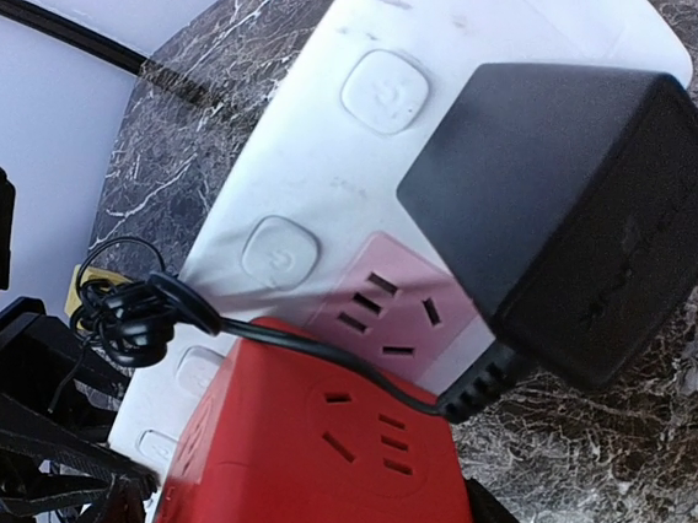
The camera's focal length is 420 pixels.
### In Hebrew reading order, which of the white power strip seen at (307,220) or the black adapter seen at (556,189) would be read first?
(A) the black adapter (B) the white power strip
A

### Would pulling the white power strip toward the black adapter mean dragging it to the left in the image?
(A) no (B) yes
A

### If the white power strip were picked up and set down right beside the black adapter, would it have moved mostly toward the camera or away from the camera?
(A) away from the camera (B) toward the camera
B

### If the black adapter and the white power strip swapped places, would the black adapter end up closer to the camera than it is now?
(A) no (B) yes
A

